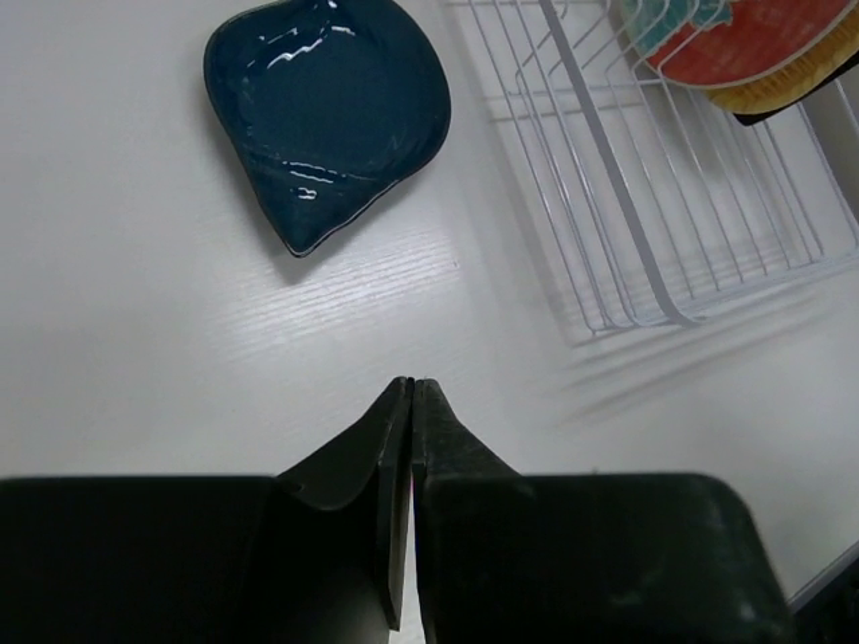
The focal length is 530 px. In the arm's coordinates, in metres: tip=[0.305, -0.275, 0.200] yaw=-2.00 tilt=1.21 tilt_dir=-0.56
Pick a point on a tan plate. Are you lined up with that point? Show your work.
Tan plate: pixel (785, 86)
Spot straight below the gripper: (327, 442)
Offset right in the image ≈ 0.323 m
Offset up in the image ≈ 0.268 m
Image right, in the arm's axes = (cos(yaw), sin(yaw)) = (cos(-2.00), sin(-2.00)) = (-0.416, -0.909)
Image up, in the arm's axes = (-sin(yaw), cos(yaw)) = (0.909, -0.416)
Move = offset right × image right + offset up × image up = 0.323 × (-0.416, -0.909) + 0.268 × (0.909, -0.416) = (0.109, -0.405) m
New position = tip + move = (0.305, -0.275) + (0.109, -0.405) = (0.414, -0.680) m
Distance to move = √(0.109² + (-0.405)²) = 0.419 m
Lined up (within 0.02 m)? 0.419 ≥ 0.02, so no
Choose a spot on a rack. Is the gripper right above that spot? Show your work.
Rack: pixel (685, 211)
Spot straight below the gripper: (327, 442)
Offset right in the image ≈ 0.303 m
Offset up in the image ≈ 0.207 m
Image right, in the arm's axes = (cos(yaw), sin(yaw)) = (cos(-2.00), sin(-2.00)) = (-0.416, -0.909)
Image up, in the arm's axes = (-sin(yaw), cos(yaw)) = (0.909, -0.416)
Move = offset right × image right + offset up × image up = 0.303 × (-0.416, -0.909) + 0.207 × (0.909, -0.416) = (0.062, -0.362) m
New position = tip + move = (0.305, -0.275) + (0.062, -0.362) = (0.367, -0.637) m
Distance to move = √(0.062² + (-0.362)²) = 0.367 m
Lined up (within 0.02 m)? 0.367 ≥ 0.02, so no
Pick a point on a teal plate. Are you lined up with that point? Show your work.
Teal plate: pixel (329, 94)
Spot straight below the gripper: (327, 442)
Offset right in the image ≈ -0.014 m
Offset up in the image ≈ 0.229 m
Image right, in the arm's axes = (cos(yaw), sin(yaw)) = (cos(-2.00), sin(-2.00)) = (-0.416, -0.909)
Image up, in the arm's axes = (-sin(yaw), cos(yaw)) = (0.909, -0.416)
Move = offset right × image right + offset up × image up = -0.014 × (-0.416, -0.909) + 0.229 × (0.909, -0.416) = (0.214, -0.083) m
New position = tip + move = (0.305, -0.275) + (0.214, -0.083) = (0.519, -0.358) m
Distance to move = √(0.214² + (-0.083)²) = 0.230 m
Lined up (within 0.02 m)? 0.230 ≥ 0.02, so no
